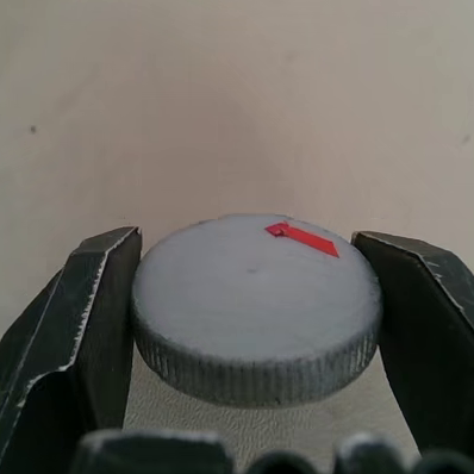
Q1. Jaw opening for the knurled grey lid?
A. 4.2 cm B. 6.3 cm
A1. A. 4.2 cm

